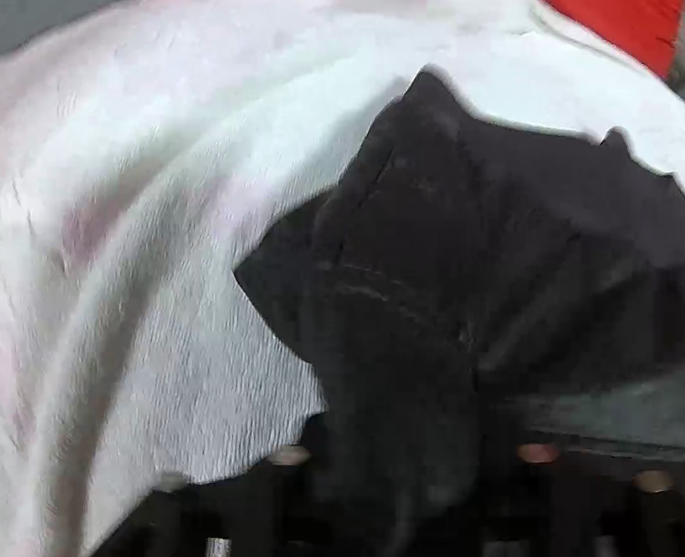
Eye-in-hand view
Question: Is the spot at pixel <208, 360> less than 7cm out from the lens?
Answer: no

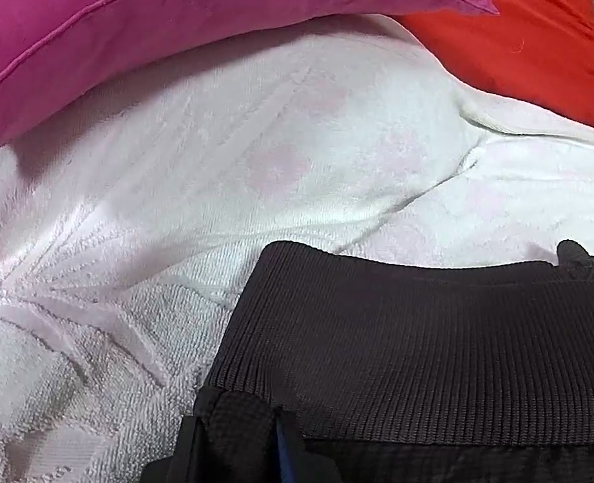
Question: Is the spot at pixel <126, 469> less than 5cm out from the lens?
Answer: no

